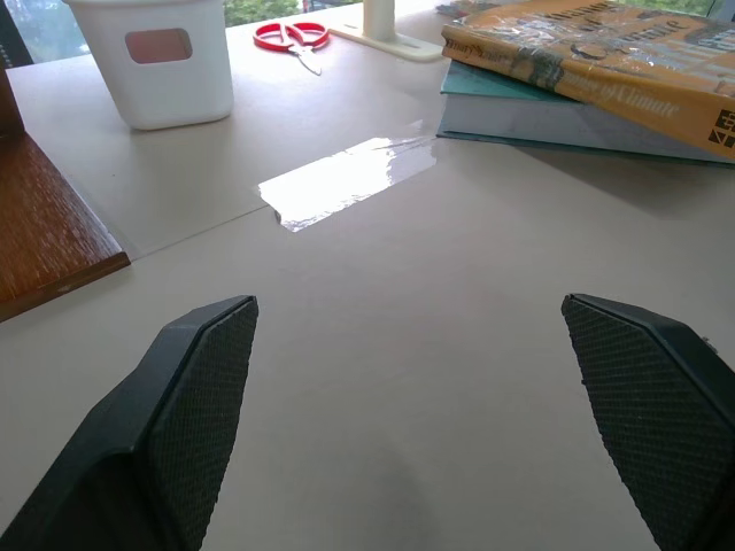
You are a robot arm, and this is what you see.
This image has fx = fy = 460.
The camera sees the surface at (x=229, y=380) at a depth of 0.082 m.
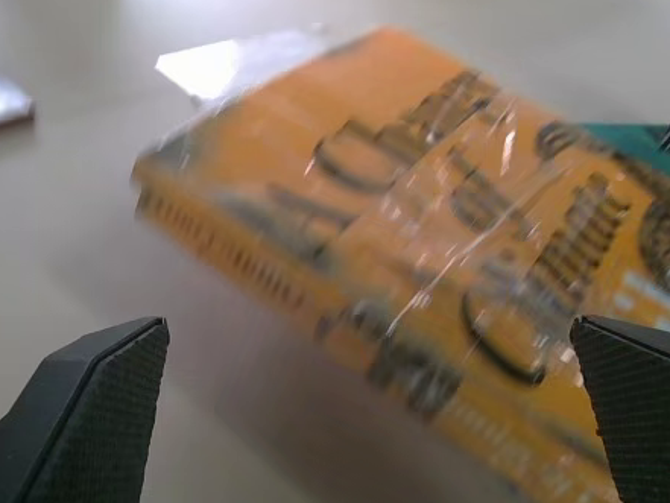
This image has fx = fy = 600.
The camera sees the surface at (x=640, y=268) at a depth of 0.206 m.
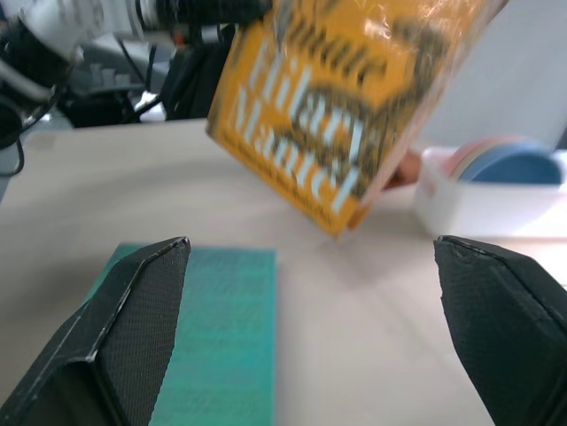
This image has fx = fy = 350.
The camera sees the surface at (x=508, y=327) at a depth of 0.068 m.
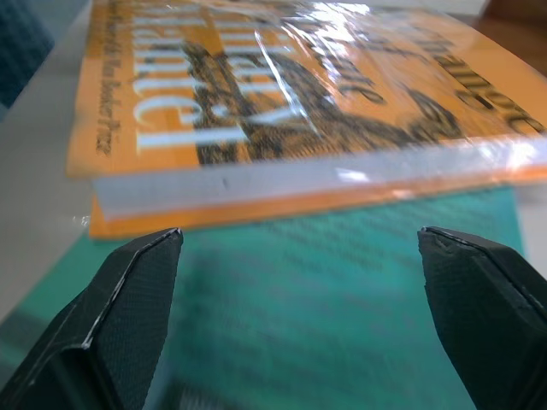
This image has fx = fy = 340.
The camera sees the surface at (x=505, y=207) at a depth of 0.164 m.
